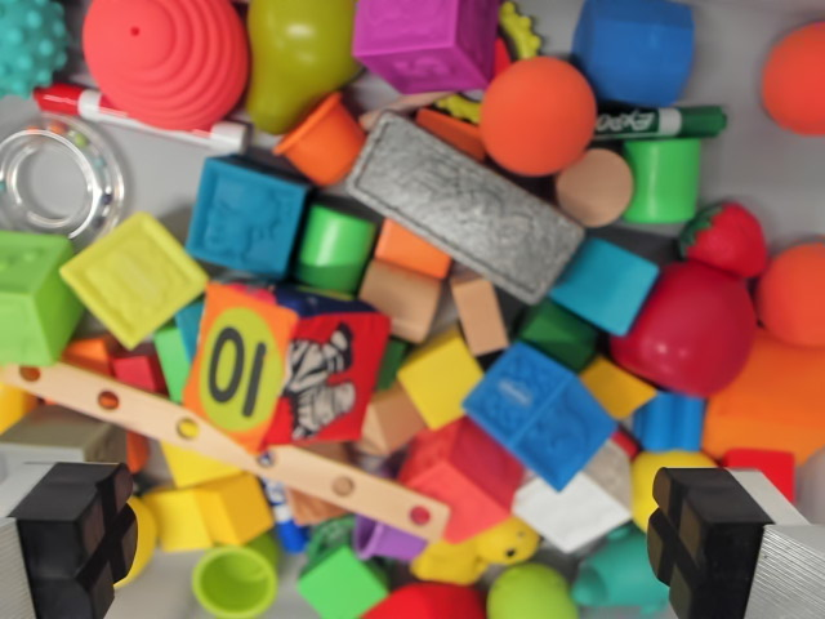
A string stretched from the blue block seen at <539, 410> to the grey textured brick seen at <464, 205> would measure 0.117 meters.
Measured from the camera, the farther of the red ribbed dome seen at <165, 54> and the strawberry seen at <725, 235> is the strawberry.
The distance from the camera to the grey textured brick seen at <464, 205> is 0.353 meters.
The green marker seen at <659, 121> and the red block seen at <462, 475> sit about 0.237 meters from each other.
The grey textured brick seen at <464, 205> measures 0.050 meters across.
